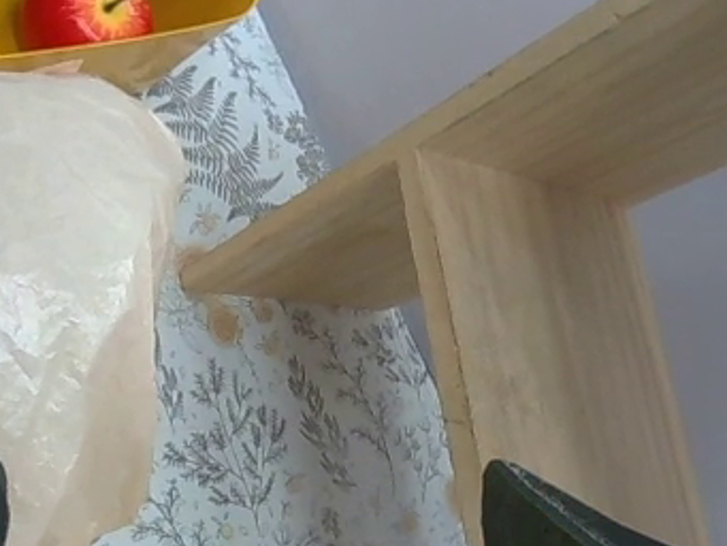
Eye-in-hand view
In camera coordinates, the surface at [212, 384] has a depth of 55.0 centimeters.
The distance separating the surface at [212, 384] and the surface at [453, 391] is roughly 21.5 centimeters.
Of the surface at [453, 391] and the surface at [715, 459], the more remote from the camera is the surface at [715, 459].
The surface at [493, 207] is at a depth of 45.0 centimeters.
